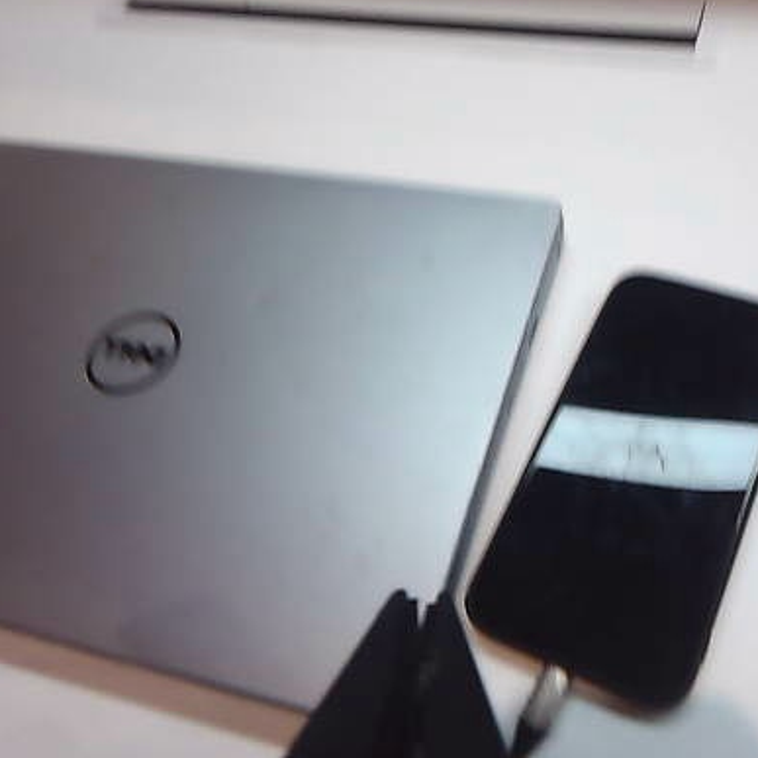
Check the length of the phone. Give it in inches. Leave out the unit.
Answer: 6.2
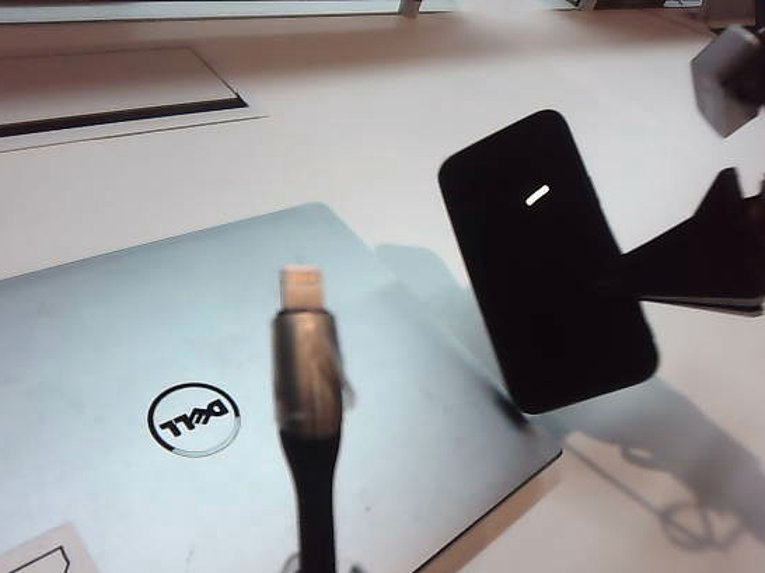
Check the length of the glossy black phone. Give it in inches. Leave out the unit.
Answer: 6.2
